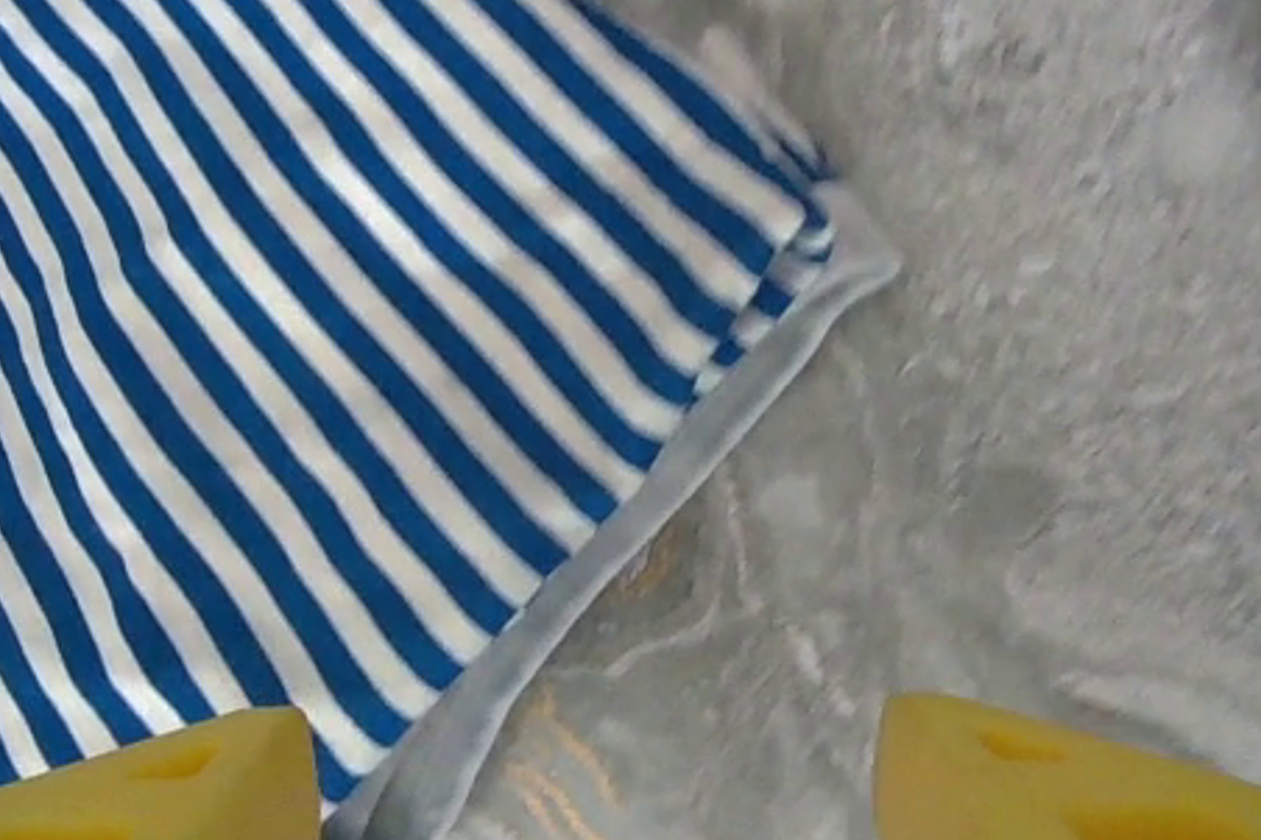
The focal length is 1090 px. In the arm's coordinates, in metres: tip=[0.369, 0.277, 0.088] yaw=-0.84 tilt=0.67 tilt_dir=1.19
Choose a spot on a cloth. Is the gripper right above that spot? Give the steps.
Cloth: at (230, 297)
Spot straight below the gripper: (747, 650)
Error right in the image ≈ -0.082 m
Error up in the image ≈ 0.056 m
Image right, in the arm's axes = (cos(yaw), sin(yaw)) = (cos(-0.84), sin(-0.84)) = (0.667, -0.745)
Image up, in the arm's axes = (-sin(yaw), cos(yaw)) = (0.745, 0.667)
Move = error right · image right + error up · image up = -0.082 · (0.667, -0.745) + 0.056 · (0.745, 0.667) = (-0.013, 0.098) m
Target = tip + move = (0.369, 0.277) + (-0.013, 0.098) = (0.356, 0.375) m
Length of the move = √((-0.013)² + 0.098²) = 0.099 m
Lined up (within 0.02 m)? 0.099 ≥ 0.02, so no
